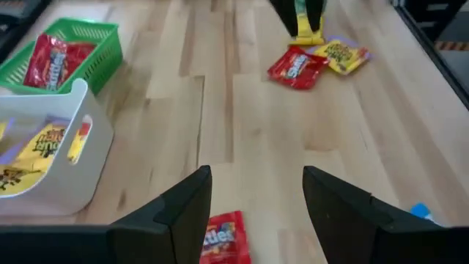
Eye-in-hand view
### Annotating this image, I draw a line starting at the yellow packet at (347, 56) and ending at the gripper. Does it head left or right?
Left.

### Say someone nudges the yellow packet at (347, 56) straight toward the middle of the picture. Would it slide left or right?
Left.

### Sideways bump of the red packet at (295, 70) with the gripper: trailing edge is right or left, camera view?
Left.

